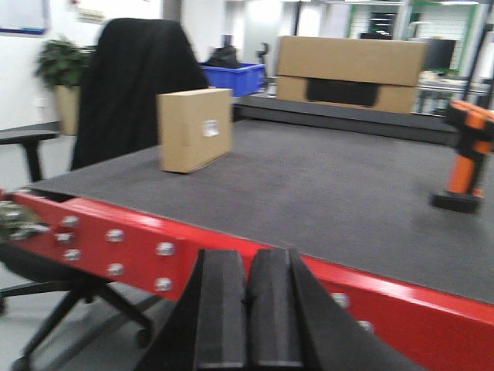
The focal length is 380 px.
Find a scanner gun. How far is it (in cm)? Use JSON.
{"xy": [468, 158], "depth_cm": 60.8}
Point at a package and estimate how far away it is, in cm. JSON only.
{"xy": [194, 128], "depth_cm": 69.0}
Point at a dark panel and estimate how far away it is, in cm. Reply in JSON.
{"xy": [342, 92], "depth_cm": 171.0}
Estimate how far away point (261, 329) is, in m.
0.084
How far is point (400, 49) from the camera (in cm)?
153.0
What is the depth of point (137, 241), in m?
0.489
